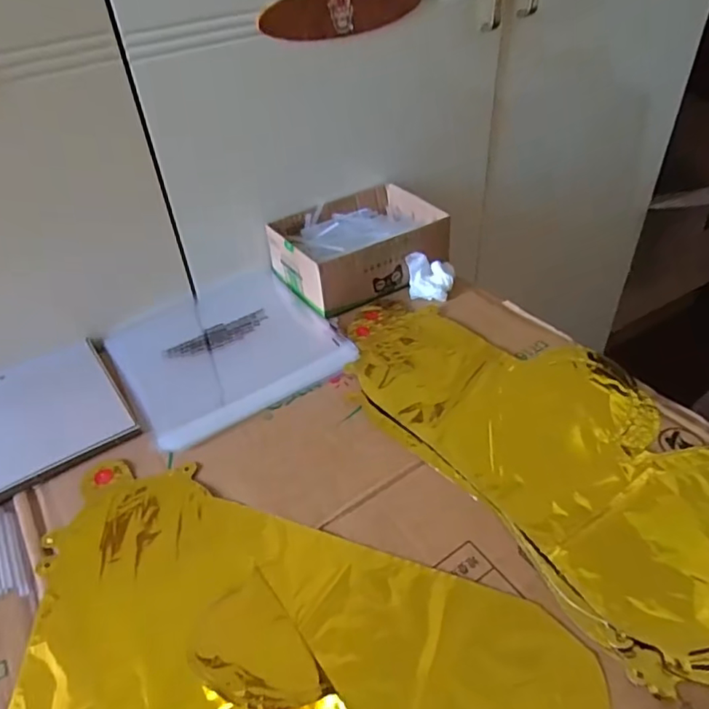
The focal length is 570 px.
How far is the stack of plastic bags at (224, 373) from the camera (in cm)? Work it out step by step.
Opposite edges: (155, 442), (352, 343)
Physical size ~ 23.8 cm
Apparent size = sqrt((352 - 155)**2 + (442 - 343)**2) = 220 px
Depth = focal length * physical size / apparent size = 570 * 23.8 / 220 = 61.7 cm
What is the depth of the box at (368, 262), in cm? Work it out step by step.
Opposite edges: (276, 276), (449, 217)
Physical size ~ 21.6 cm
Apparent size = sqrt((449 - 276)**2 + (276 - 217)**2) = 183 px
Depth = focal length * physical size / apparent size = 570 * 21.6 / 183 = 67.3 cm
